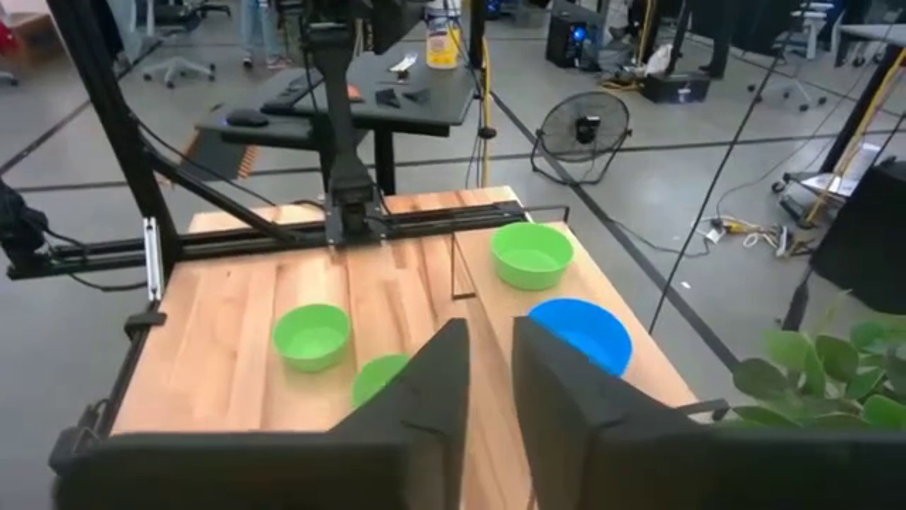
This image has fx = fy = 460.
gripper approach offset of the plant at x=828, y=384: 128 mm
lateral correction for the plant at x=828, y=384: right
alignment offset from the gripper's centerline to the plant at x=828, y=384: right 211 mm and down 107 mm
